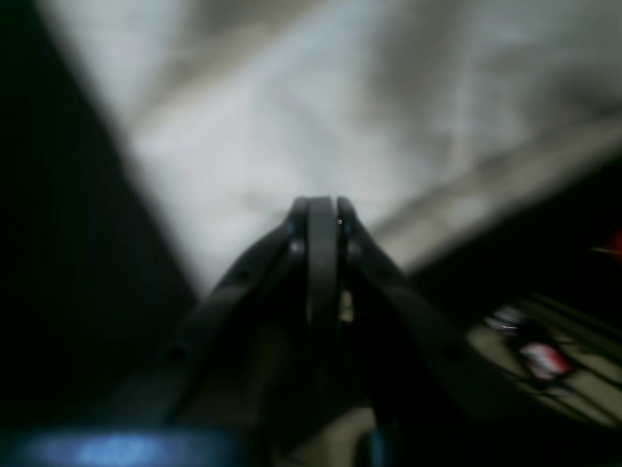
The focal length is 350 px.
Tell me the distance from the camera to point (271, 209).
Answer: 16.9 centimeters
Point (366, 76) — depth?
Answer: 16.2 centimeters
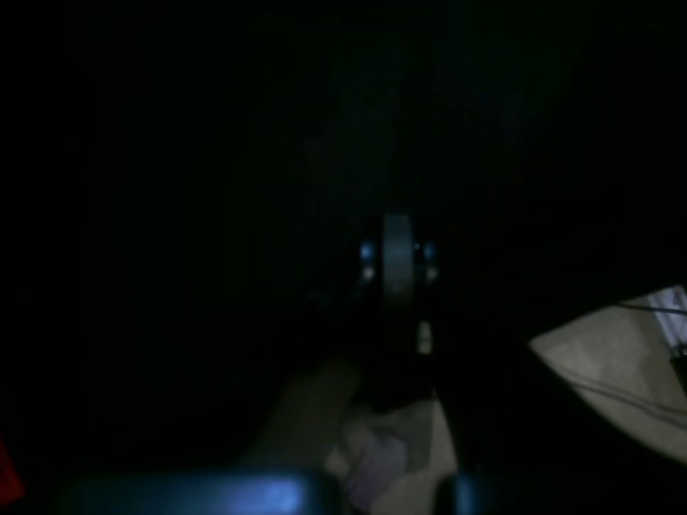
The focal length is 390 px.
Tell me the distance from the camera to point (623, 408).
Answer: 70.4 centimeters
Point (613, 372) — depth?
Answer: 71.1 centimeters
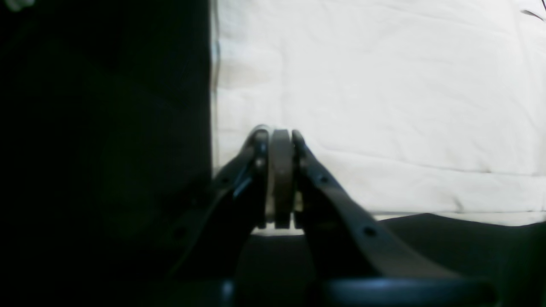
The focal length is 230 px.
Tell me the distance from the camera to point (521, 72).
Answer: 32.7 centimeters
Point (332, 144) — depth?
Answer: 23.0 centimeters
